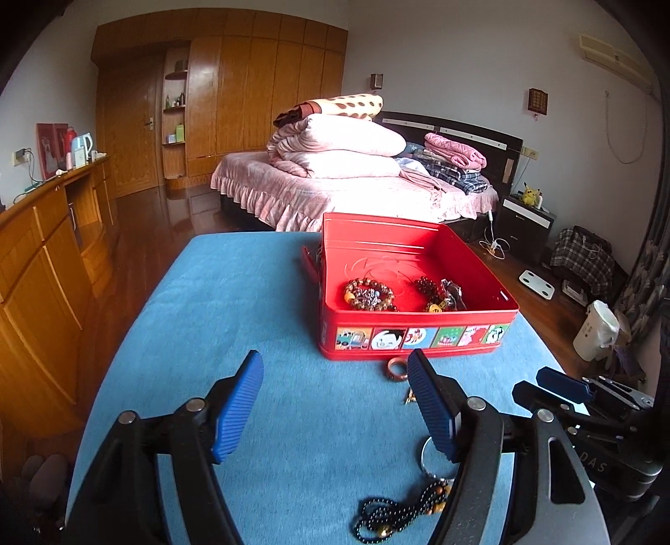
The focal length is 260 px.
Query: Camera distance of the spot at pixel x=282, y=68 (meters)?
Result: 2.457
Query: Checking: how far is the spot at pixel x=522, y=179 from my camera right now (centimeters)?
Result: 176.8
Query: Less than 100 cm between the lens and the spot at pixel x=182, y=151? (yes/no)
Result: no
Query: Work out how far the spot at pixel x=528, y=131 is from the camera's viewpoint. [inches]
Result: 60.0
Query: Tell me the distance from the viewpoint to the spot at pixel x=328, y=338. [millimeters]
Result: 238
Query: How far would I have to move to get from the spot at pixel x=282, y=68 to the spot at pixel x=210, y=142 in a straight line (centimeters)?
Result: 140.0
